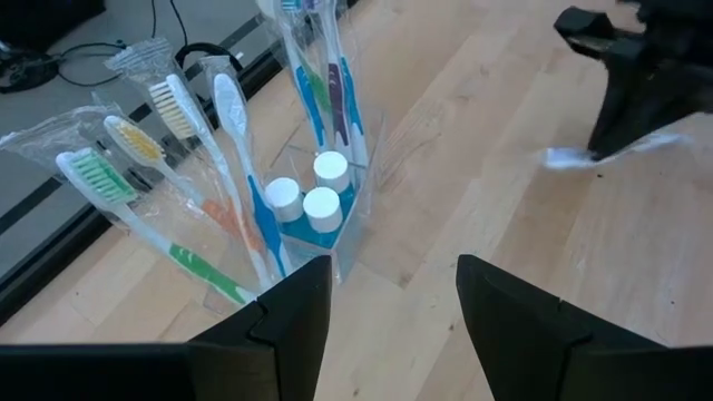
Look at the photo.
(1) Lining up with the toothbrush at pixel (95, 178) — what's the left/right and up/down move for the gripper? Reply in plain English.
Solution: 11.8 centimeters left and 1.5 centimeters up to line up with the toothbrush at pixel (95, 178).
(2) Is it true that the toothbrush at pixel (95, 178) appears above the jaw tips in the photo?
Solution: Yes.
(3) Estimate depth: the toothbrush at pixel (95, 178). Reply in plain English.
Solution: Somewhere near 14.6 centimeters.
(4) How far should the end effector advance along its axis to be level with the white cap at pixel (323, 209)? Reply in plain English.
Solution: The white cap at pixel (323, 209) is 10.6 centimeters ahead.
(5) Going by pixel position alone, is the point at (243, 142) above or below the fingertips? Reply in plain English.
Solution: In the picture, the point at (243, 142) is above the fingertips.
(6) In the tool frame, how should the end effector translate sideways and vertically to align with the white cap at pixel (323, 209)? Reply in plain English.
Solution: The sideways and vertical offset from the gripper's axis to the white cap at pixel (323, 209) is 3.2 centimeters left and 2.2 centimeters down.
